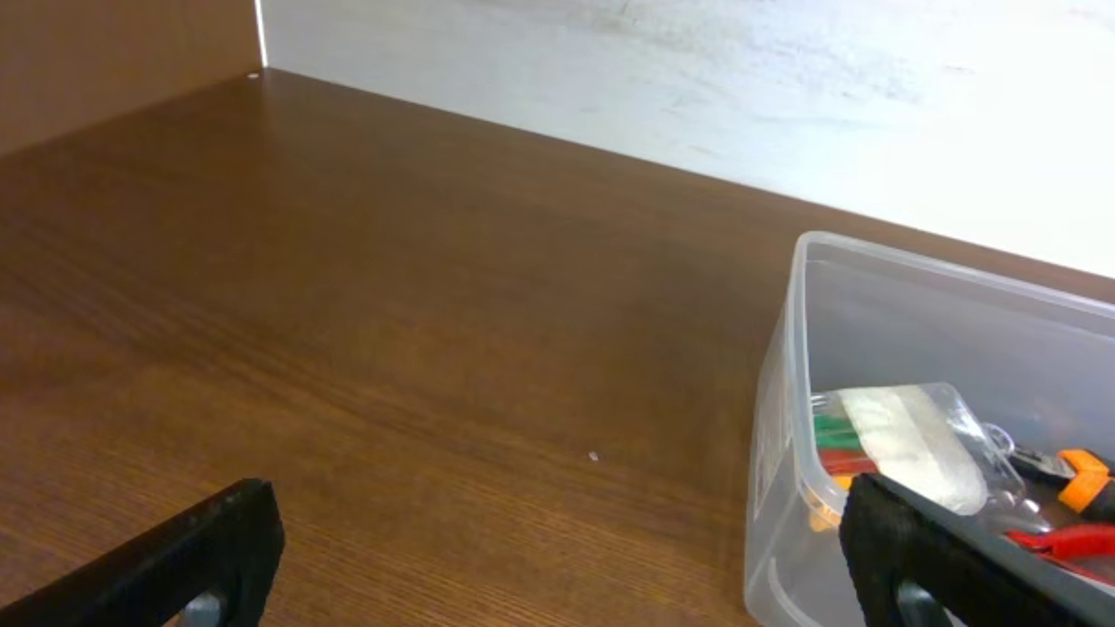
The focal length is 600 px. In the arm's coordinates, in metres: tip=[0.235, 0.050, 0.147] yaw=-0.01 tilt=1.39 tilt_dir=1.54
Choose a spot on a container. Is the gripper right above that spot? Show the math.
Container: pixel (897, 318)
Going straight down, the gripper lands: below the picture
Offset right in the picture: about 0.194 m
Offset up in the picture: about 0.198 m
Picture right, in the arm's axes = (cos(yaw), sin(yaw)) = (cos(-0.01), sin(-0.01)) = (1.000, -0.010)
Picture up, in the arm's axes = (-sin(yaw), cos(yaw)) = (0.010, 1.000)
Move = offset right * picture right + offset up * picture up = 0.194 * (1.000, -0.010) + 0.198 * (0.010, 1.000) = (0.196, 0.196) m
Target = tip + move = (0.235, 0.050) + (0.196, 0.196) = (0.431, 0.246) m
Distance to move = sqrt(0.196^2 + 0.196^2) = 0.277 m
Lined up (within 0.02 m)? 0.277 >= 0.02, so no
